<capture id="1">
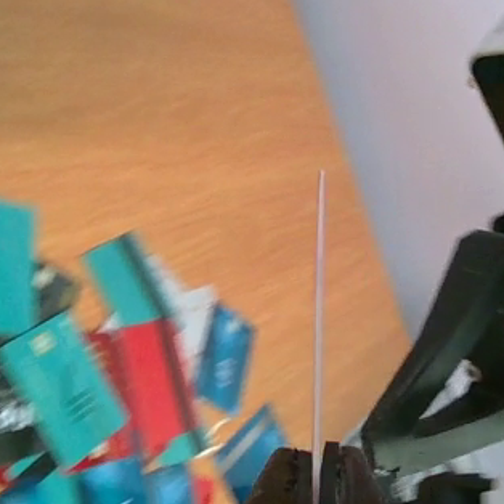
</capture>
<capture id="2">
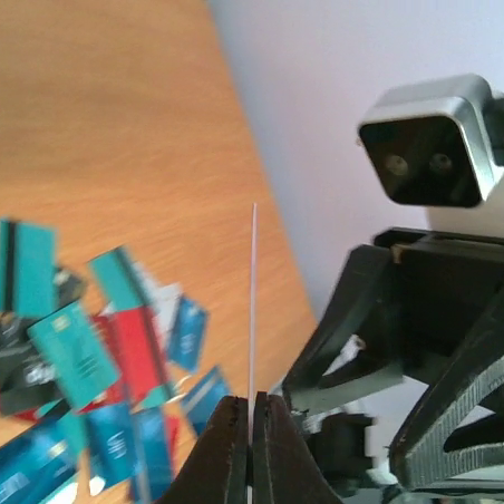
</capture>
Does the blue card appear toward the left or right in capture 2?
Left.

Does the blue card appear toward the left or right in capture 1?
Left.

